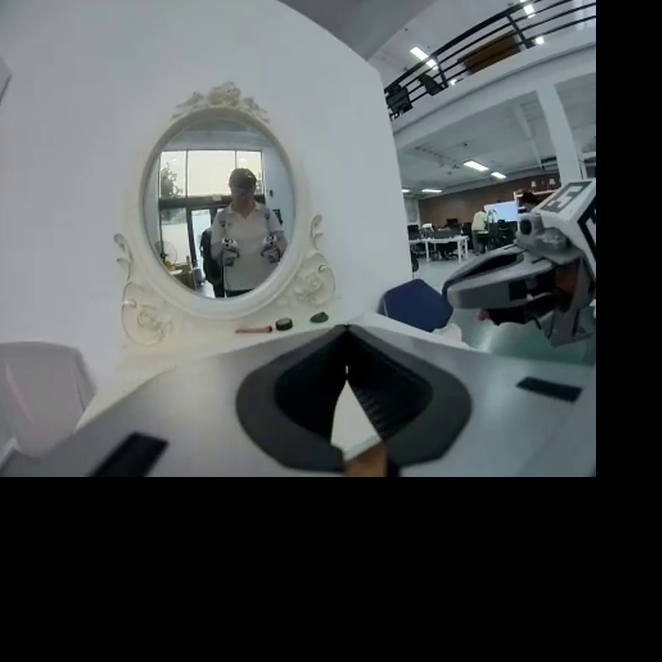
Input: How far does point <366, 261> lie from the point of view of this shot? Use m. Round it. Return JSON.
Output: {"estimate_m": 0.75}
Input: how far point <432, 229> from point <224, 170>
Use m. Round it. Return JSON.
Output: {"estimate_m": 5.53}
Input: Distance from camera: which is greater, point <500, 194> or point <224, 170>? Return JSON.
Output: {"estimate": "point <500, 194>"}
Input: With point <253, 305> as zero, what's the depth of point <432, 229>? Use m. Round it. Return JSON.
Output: {"estimate_m": 3.93}
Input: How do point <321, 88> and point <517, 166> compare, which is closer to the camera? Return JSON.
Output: {"estimate": "point <321, 88>"}
